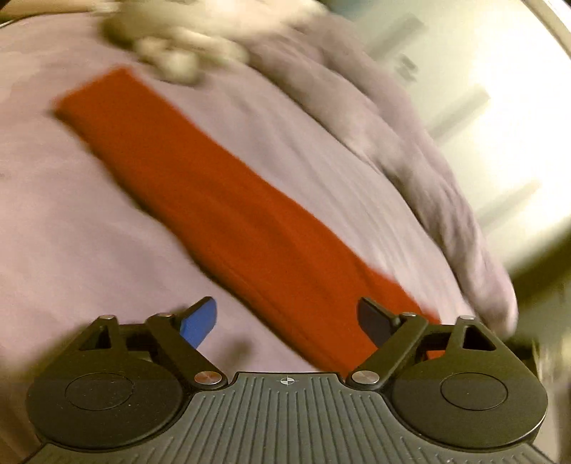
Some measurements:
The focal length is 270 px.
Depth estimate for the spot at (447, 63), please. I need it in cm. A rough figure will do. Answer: About 145 centimeters.
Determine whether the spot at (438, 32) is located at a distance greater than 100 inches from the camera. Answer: No.
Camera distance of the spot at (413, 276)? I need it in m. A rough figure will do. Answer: About 0.50 meters.
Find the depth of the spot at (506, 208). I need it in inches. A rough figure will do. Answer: About 62 inches.
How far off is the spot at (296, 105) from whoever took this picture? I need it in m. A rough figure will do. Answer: About 0.55 meters.
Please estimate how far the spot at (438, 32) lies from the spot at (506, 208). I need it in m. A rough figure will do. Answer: About 1.50 meters.
